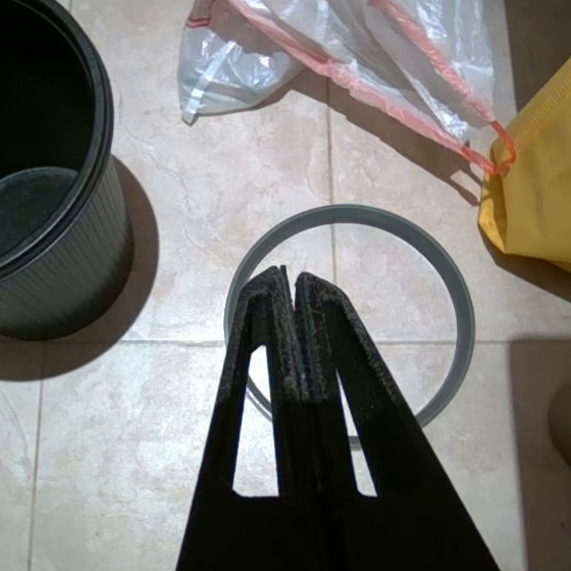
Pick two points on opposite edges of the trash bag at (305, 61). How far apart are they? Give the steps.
Physical span ≈ 31.9 cm
Opposite edges: (179, 61), (490, 61)
Span in the image = 490 − 179 = 311 px
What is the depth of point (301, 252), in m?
0.69
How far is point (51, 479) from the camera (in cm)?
64.0
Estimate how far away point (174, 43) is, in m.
0.75
